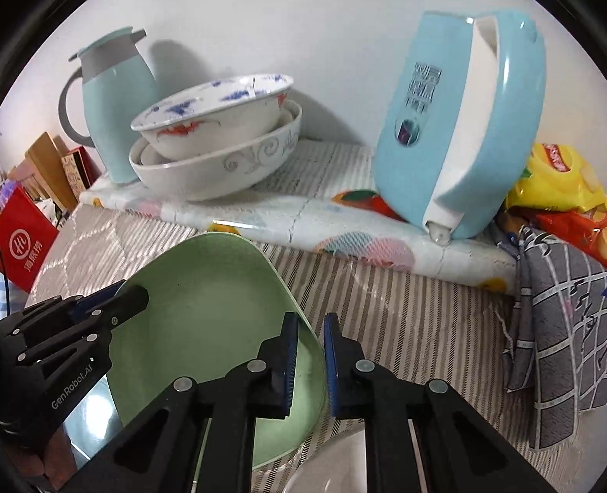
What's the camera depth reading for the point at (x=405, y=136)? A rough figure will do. Somewhere near 166 mm.
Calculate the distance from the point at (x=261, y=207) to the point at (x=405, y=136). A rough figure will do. My estimate is 139 mm.
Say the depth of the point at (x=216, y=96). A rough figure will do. It's roughly 263 mm from the lens.
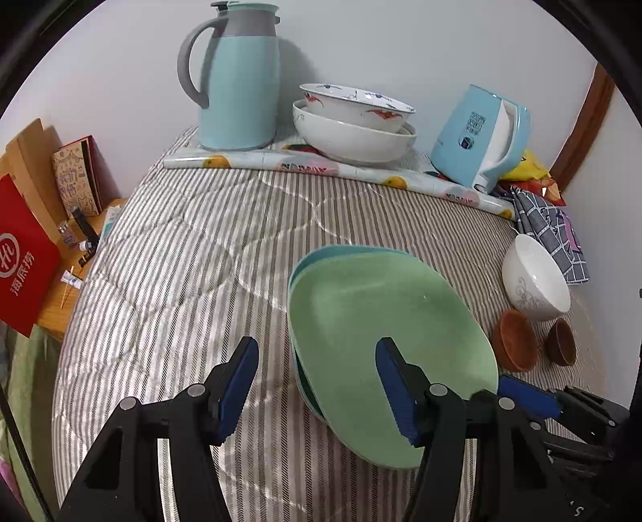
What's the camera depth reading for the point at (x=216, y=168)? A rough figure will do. Somewhere near 294 mm.
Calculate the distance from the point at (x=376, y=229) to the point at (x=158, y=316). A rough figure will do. My estimate is 242 mm.
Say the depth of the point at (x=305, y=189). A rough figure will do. It's roughly 292 mm from the lens.
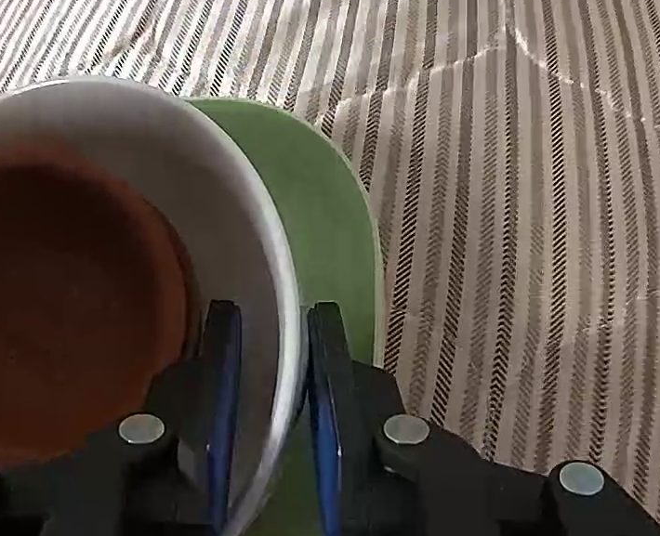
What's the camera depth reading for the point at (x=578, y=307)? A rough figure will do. Somewhere near 160 mm.
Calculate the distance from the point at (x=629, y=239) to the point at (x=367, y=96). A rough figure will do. My estimate is 103 mm.
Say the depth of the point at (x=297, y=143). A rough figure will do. It's roughly 143 mm from the lens.
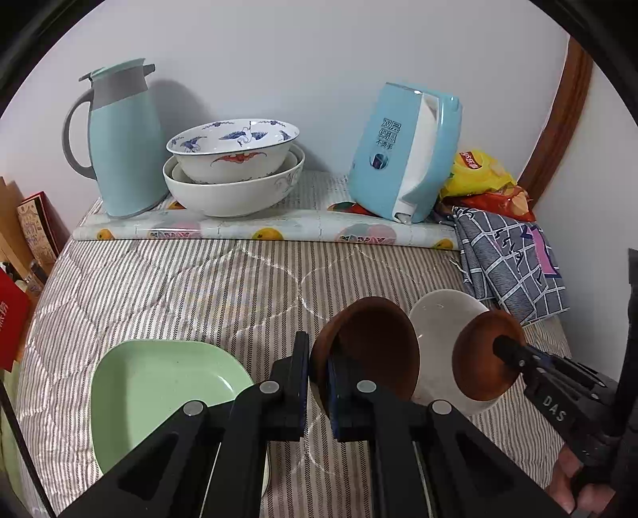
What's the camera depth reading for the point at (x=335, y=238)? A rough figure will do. Somewhere near 300 mm.
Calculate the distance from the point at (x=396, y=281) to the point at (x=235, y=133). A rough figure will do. My estimate is 334 mm.
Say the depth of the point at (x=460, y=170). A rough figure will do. It's roughly 353 mm from the lens.
